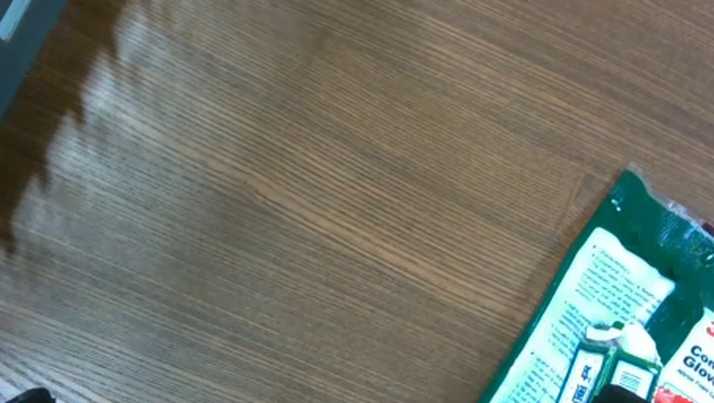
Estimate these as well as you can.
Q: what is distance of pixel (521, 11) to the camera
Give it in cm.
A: 30.7
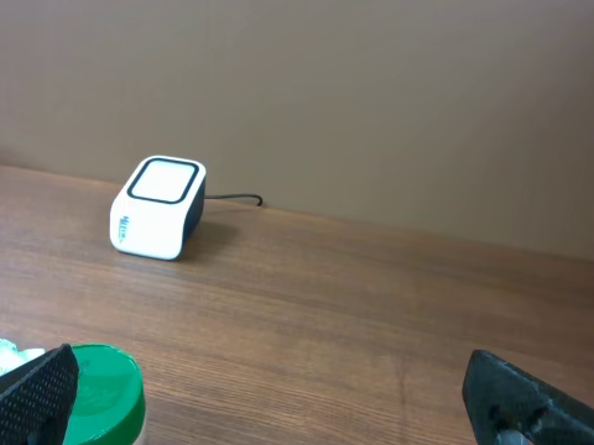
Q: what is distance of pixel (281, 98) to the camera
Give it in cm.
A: 57.1
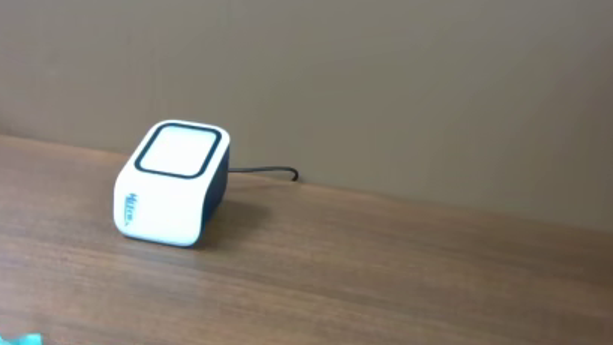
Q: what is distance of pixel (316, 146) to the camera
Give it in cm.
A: 62.5
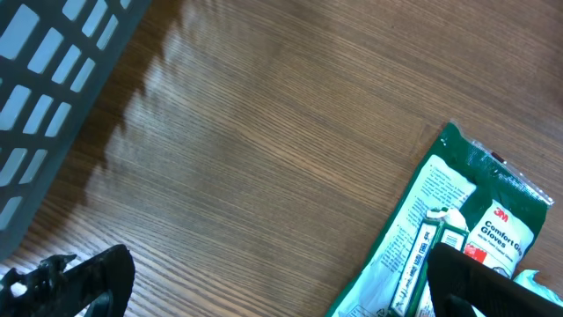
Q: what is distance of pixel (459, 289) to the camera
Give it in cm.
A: 7.5
